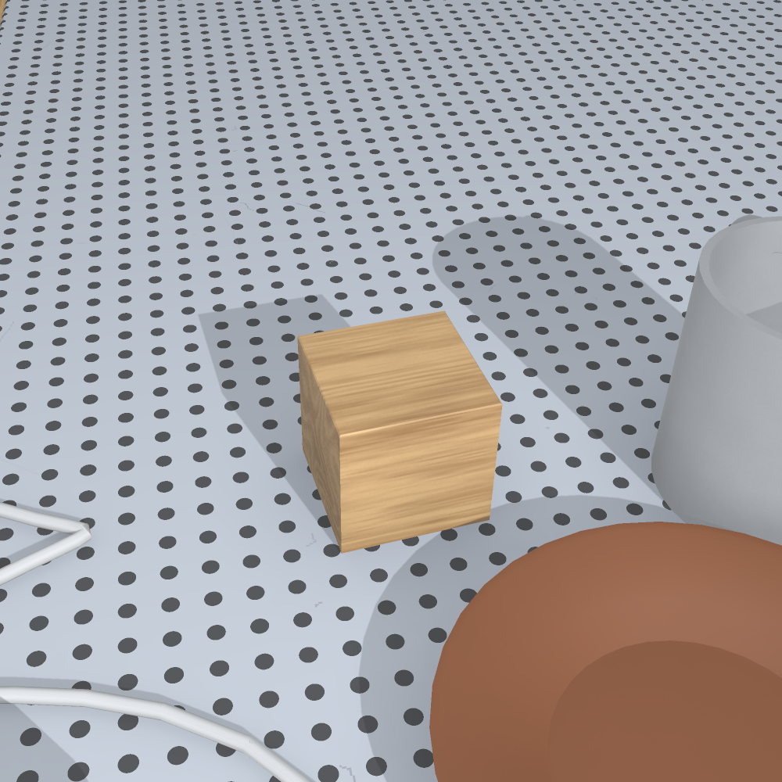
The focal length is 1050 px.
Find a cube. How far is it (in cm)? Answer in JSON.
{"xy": [397, 429], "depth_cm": 32.0}
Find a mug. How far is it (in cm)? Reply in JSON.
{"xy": [728, 389], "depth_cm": 32.2}
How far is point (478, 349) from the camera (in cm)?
43.6
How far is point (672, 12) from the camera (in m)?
0.745
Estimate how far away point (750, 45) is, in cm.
69.9
